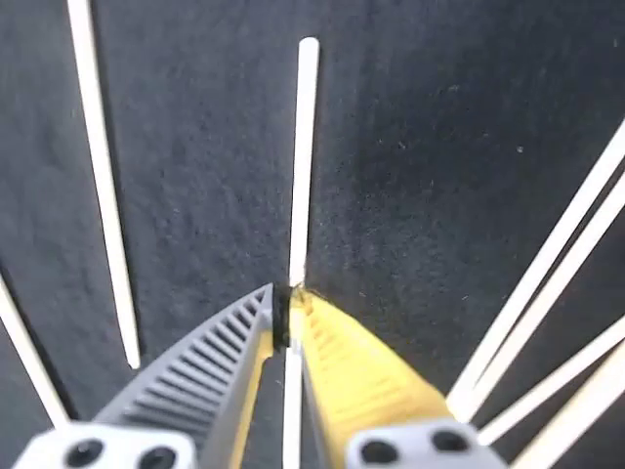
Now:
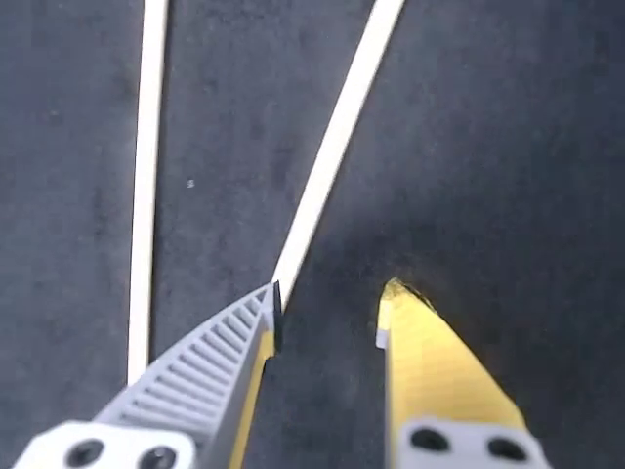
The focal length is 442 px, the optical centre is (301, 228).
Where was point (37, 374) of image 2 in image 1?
out of view
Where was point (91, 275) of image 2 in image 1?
out of view
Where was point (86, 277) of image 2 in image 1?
out of view
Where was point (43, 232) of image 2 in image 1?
out of view
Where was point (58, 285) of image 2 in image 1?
out of view
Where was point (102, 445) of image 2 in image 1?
on the gripper
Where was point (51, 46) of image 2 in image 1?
out of view
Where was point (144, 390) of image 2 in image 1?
on the gripper
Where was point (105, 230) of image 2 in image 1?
out of view
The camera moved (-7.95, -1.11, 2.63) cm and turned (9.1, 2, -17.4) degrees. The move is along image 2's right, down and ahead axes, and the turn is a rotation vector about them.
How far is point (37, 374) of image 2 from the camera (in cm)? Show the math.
Same point in image 1: out of view, so can't triangulate
Estimated depth ≈ 14.9 cm
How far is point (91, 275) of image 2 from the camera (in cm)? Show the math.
Same point in image 1: out of view, so can't triangulate
Estimated depth ≈ 14.0 cm
